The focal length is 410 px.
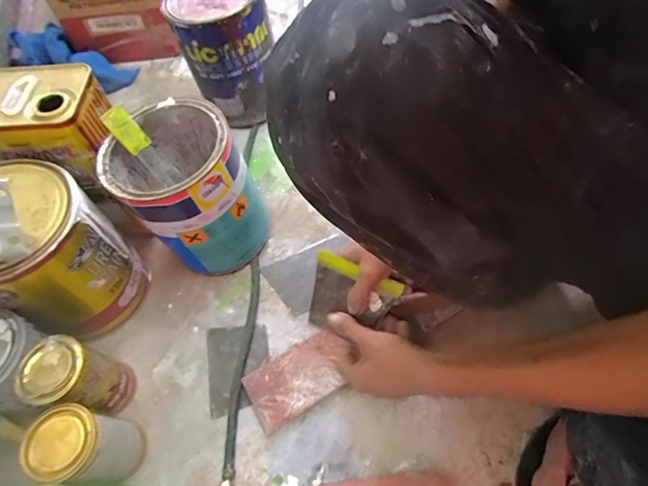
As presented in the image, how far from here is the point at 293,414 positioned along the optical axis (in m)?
0.511

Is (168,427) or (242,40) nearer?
(168,427)

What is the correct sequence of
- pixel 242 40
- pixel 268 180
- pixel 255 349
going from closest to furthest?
pixel 255 349 < pixel 242 40 < pixel 268 180

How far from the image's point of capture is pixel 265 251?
0.643m

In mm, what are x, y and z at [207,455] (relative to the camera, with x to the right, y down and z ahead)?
(-144, 262, 499)

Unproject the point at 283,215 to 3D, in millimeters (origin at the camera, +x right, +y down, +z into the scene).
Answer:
(-68, -45, 680)

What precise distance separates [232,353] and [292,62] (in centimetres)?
44.7

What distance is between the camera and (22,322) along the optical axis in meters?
0.463

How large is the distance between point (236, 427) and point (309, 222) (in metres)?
0.320

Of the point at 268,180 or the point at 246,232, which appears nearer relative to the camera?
the point at 246,232

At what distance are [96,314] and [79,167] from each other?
0.627 ft

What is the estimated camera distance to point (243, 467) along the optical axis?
0.492 meters

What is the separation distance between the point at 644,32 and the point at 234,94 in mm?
616

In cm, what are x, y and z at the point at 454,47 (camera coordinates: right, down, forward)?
(6.3, -9.4, 19.7)

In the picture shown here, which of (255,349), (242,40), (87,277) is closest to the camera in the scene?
(87,277)

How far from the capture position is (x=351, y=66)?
0.185m

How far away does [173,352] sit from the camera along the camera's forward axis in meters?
0.573

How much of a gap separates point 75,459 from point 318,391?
0.882 ft

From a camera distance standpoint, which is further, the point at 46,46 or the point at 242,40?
the point at 46,46

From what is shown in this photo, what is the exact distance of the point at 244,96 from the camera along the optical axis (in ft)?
2.346

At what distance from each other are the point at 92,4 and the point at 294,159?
0.793 meters

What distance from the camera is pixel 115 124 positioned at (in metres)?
0.499

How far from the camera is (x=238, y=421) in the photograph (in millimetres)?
519
